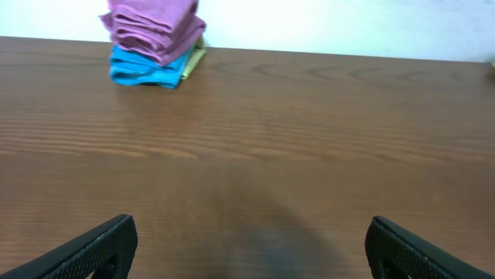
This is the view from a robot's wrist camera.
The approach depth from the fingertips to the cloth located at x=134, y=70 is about thirty-five centimetres.
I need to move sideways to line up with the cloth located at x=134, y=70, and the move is nineteen centimetres to the left.
